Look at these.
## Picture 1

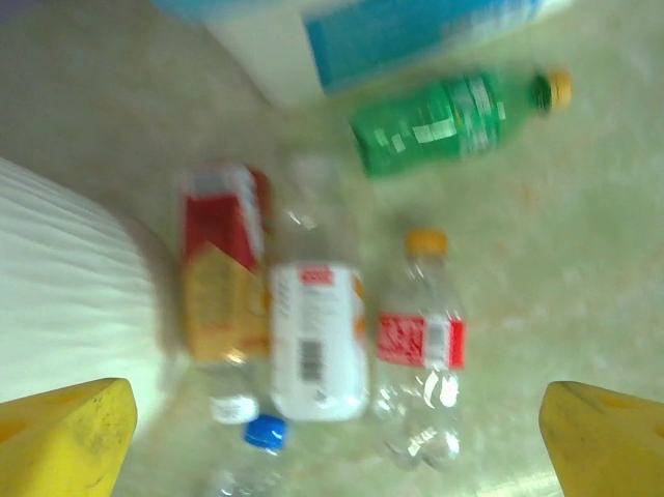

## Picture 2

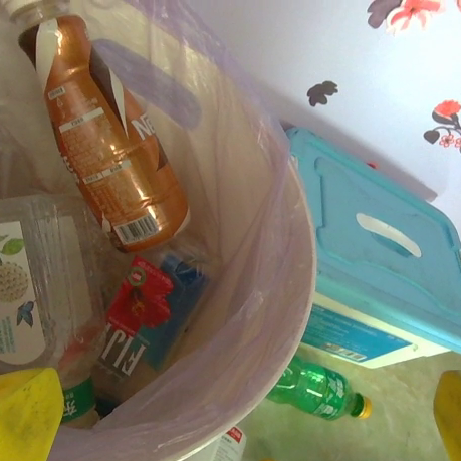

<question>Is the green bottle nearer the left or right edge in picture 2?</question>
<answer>right</answer>
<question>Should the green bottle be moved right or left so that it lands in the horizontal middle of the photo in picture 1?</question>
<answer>left</answer>
